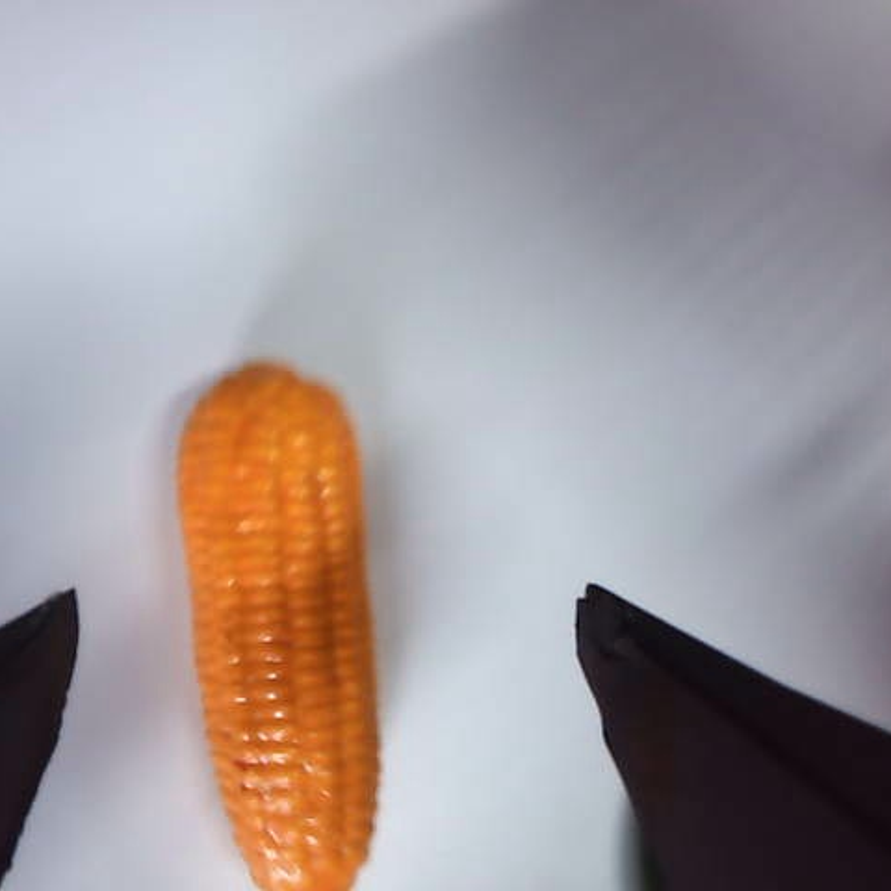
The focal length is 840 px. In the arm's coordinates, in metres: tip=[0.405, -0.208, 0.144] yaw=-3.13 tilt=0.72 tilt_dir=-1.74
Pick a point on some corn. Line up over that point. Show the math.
Corn: at (277, 615)
Going straight down, the gripper lands at: (288, 660)
Gap right in the picture: about -0.003 m
Gap up in the picture: about 0.011 m
Picture right, in the arm's axes = (cos(yaw), sin(yaw)) = (cos(-3.13), sin(-3.13)) = (-1.000, -0.012)
Picture up, in the arm's axes = (-sin(yaw), cos(yaw)) = (0.012, -1.000)
Move = gap right * picture right + gap up * picture up = -0.003 * (-1.000, -0.012) + 0.011 * (0.012, -1.000) = (0.003, -0.011) m
New position = tip + move = (0.405, -0.208) + (0.003, -0.011) = (0.408, -0.219) m
Distance to move = sqrt(0.003^2 + (-0.011)^2) = 0.011 m
Lined up already (within 0.02 m)? 0.011 < 0.02, so yes
